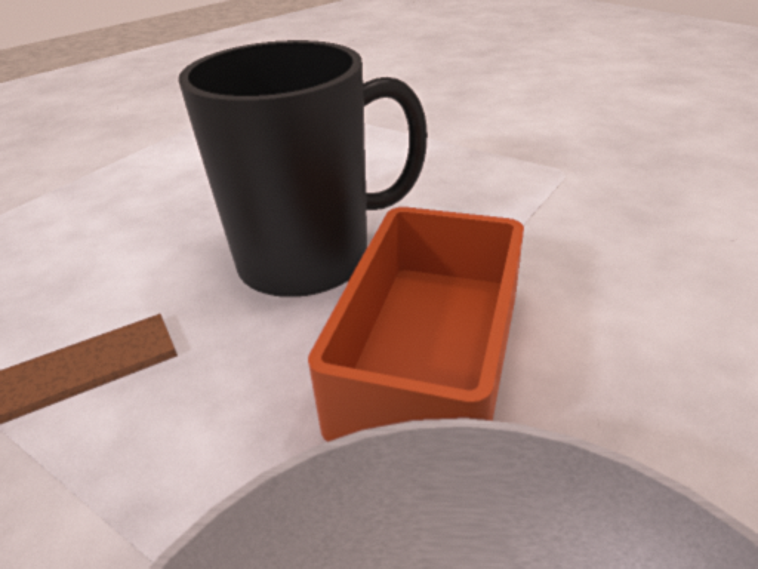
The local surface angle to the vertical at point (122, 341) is 90 deg.
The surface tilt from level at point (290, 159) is 88 deg.
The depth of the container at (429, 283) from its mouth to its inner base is 4 cm.
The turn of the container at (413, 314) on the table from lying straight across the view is 73 deg.
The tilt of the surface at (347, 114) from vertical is 2 deg.
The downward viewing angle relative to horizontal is 38 deg.
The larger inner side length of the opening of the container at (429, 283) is 11 cm.
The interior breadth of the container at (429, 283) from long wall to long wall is 6 cm.
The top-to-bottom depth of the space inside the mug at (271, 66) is 10 cm.
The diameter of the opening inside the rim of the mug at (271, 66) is 7 cm.
